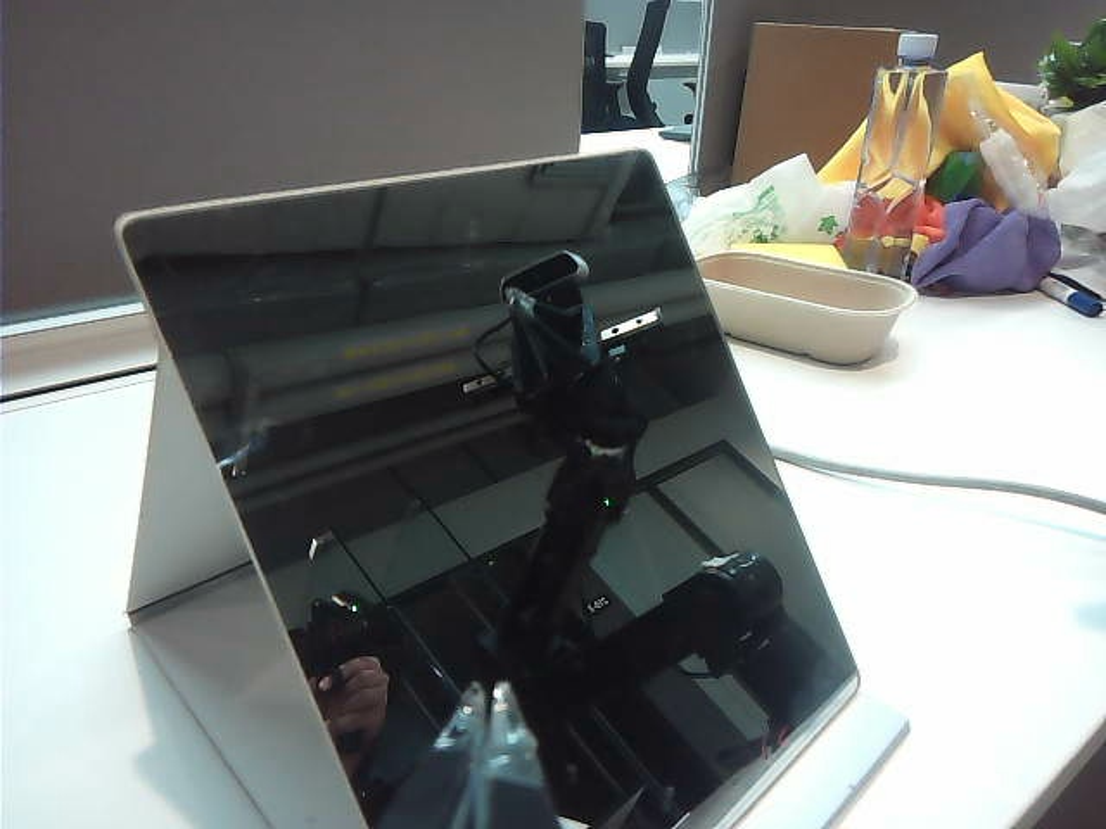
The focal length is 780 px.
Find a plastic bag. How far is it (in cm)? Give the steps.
Pixel: (785, 206)
Opposite edges: (690, 212), (851, 193)
Size in the image = √((851 − 690)² + (212 − 193)²) = 162 px
True size ≈ 16.2 cm
Depth = focal length × true size ÷ size in the image = 780 × 16.2 ÷ 162 = 78.0 cm
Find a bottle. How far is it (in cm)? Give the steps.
Pixel: (908, 95)
Opposite edges: (863, 146), (926, 158)
Size in the image = √((926 − 863)² + (158 − 146)²) = 64 px
True size ≈ 5.6 cm
Depth = focal length × true size ÷ size in the image = 780 × 5.6 ÷ 64 = 68.2 cm
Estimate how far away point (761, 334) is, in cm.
63.8
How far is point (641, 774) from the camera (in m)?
0.25
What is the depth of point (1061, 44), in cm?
83.9
